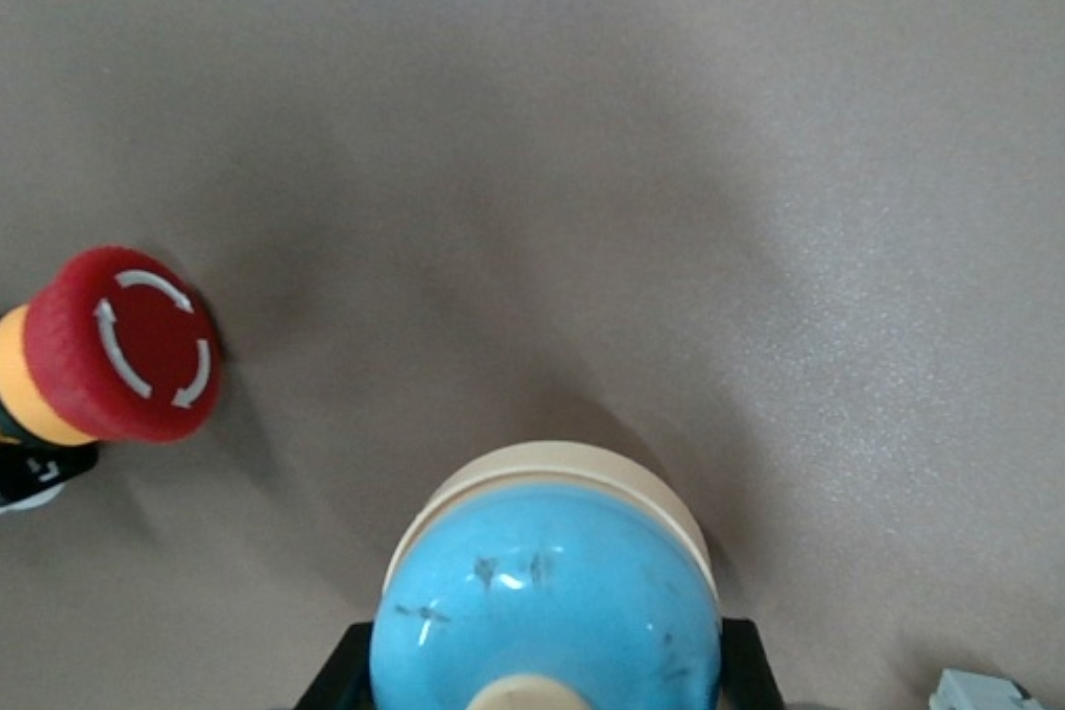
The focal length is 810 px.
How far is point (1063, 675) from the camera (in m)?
0.171
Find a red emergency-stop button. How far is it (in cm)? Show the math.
Position in the image: (124, 358)
Opposite edges: (52, 283), (201, 423)
Span in the image = √((201 - 52)² + (423 - 283)²) = 204 px
Actual span ≈ 3.5 cm
Distance from the camera = focal length × actual span / span in the image = 810 × 3.5 / 204 = 13.9 cm
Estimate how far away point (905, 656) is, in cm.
17.1
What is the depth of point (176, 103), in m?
0.158
